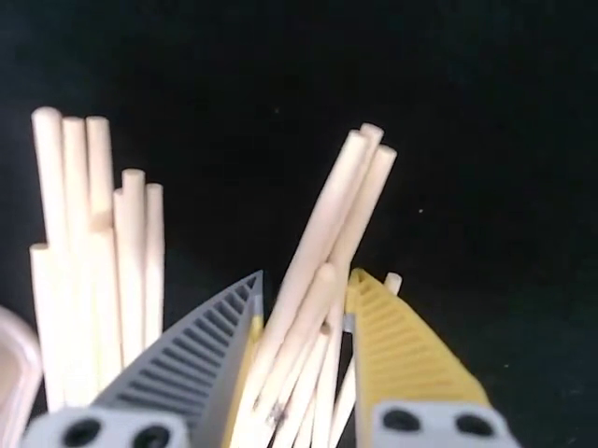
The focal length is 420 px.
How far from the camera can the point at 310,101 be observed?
0.101 m

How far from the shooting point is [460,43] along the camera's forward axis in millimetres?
95

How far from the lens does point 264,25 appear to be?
0.309 feet

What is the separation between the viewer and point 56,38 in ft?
0.315

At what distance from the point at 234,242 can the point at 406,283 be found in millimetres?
51

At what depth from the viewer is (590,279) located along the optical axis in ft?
0.396

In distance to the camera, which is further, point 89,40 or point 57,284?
point 57,284

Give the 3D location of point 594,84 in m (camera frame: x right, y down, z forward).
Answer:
(0.071, -0.031, 0.098)

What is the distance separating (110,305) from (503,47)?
0.119 m

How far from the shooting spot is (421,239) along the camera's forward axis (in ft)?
0.381

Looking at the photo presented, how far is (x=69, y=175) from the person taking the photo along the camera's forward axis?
0.107 m

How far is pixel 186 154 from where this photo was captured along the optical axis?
0.107 m

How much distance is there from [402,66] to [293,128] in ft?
0.093

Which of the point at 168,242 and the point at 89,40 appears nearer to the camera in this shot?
the point at 89,40

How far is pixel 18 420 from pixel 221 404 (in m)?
0.096

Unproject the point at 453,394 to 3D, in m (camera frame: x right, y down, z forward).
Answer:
(0.032, 0.034, 0.083)

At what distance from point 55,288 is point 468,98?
0.392ft

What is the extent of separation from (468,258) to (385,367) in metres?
0.045

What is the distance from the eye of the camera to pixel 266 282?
4.82 inches

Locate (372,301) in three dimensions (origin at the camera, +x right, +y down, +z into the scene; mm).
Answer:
(21, 21, 109)

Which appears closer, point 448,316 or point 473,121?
point 473,121
